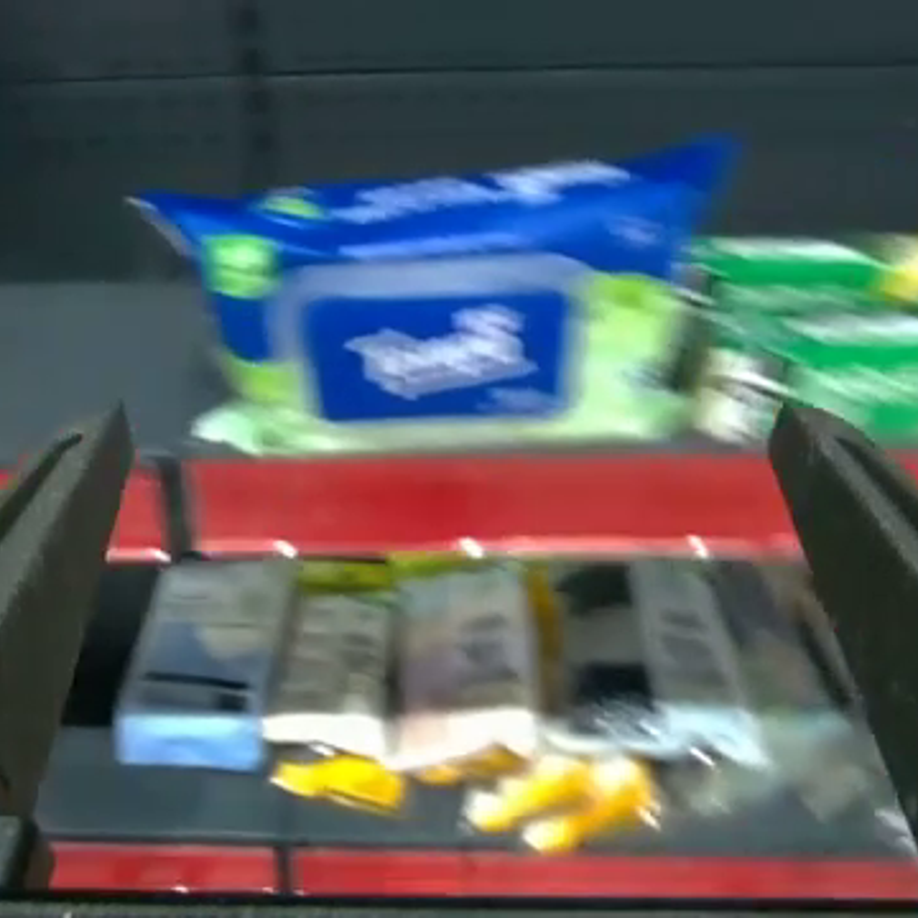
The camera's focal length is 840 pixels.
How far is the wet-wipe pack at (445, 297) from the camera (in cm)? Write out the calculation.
Real size ≈ 9.4 cm
Edges: (434, 180), (457, 421)
Size in the image = √((457 - 434)² + (421 - 180)²) = 242 px
Depth = focal length · real size / size in the image = 840 · 9.4 / 242 = 32.6 cm
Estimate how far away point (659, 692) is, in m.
0.625
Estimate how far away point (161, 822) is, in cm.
66.5
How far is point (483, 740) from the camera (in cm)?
63.9
